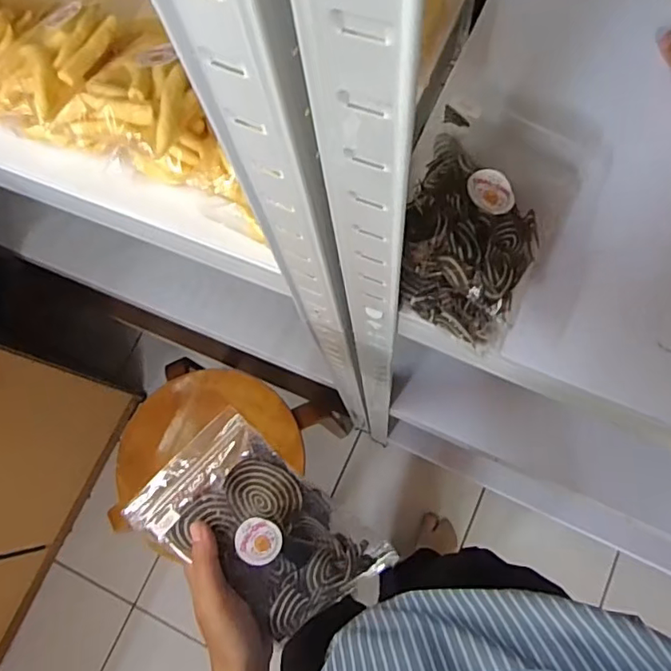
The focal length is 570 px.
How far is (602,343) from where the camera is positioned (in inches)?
13.57

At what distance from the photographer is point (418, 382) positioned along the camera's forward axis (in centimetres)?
76.4

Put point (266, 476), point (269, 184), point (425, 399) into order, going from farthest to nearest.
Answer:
point (425, 399) → point (266, 476) → point (269, 184)

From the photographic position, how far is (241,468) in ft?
1.205

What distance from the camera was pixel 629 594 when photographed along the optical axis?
1.181 metres

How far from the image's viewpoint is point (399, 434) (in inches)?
48.41

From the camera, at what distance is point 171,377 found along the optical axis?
3.238ft

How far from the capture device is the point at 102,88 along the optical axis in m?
0.348

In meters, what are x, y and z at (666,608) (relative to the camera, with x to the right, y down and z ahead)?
(0.661, 0.545, 1.129)

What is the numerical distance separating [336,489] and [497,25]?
1.075 meters

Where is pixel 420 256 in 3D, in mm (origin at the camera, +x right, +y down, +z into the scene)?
(47, -44, 313)

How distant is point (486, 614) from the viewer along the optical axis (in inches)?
13.29

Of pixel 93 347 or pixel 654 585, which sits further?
pixel 93 347

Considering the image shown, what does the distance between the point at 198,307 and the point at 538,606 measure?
659 mm

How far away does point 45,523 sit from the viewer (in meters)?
1.219

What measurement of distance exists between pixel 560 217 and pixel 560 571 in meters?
1.116

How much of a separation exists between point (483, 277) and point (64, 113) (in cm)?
27.2

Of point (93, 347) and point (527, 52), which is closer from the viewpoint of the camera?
point (527, 52)

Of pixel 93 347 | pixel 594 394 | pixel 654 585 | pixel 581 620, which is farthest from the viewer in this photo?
pixel 93 347

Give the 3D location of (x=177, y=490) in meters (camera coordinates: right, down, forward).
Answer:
(-0.103, 0.101, 0.368)

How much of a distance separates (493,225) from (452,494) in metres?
1.056

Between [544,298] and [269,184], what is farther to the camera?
[544,298]

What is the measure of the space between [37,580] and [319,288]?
1.240 meters
